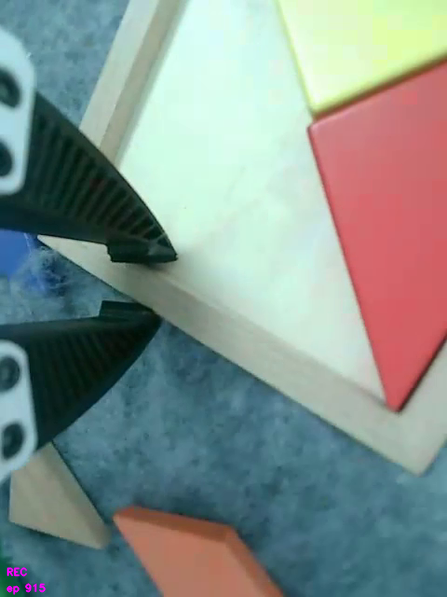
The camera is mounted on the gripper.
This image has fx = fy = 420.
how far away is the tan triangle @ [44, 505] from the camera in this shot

around 13.1 cm

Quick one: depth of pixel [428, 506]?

around 10.0 cm

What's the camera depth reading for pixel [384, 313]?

around 9.8 cm

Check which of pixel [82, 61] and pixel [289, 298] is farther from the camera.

pixel [82, 61]

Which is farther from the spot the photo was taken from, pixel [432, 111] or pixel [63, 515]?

pixel [63, 515]

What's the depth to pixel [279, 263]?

around 11.1 cm

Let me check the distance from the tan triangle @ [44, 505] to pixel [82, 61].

around 13.7 cm

